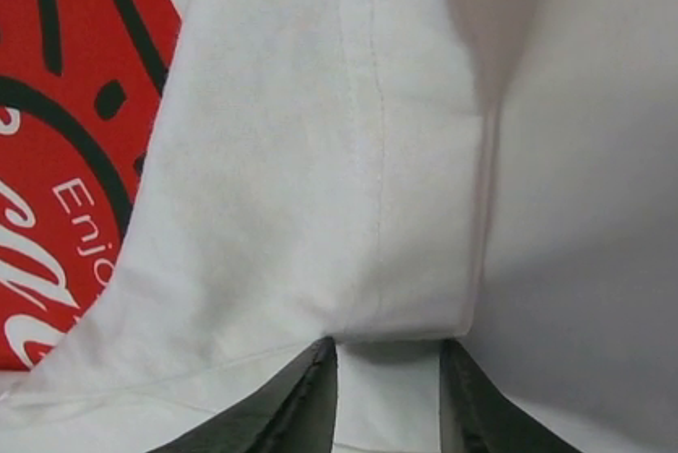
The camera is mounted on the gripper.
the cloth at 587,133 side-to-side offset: right by 3.8 cm
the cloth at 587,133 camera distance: 11.6 cm
